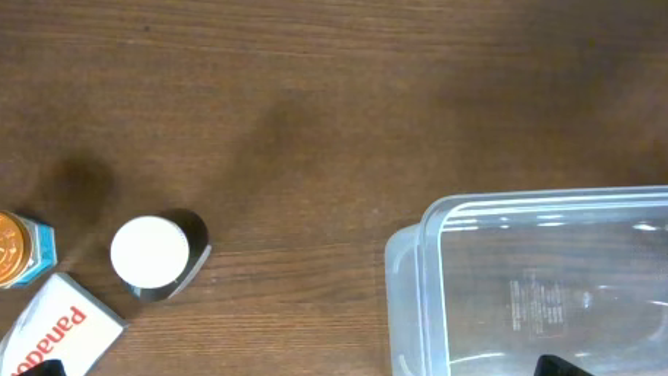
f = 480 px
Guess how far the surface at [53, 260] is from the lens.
approx. 0.270 m

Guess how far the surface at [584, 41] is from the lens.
approx. 0.388 m

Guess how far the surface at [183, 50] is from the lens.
approx. 0.320 m

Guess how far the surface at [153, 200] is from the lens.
approx. 0.298 m

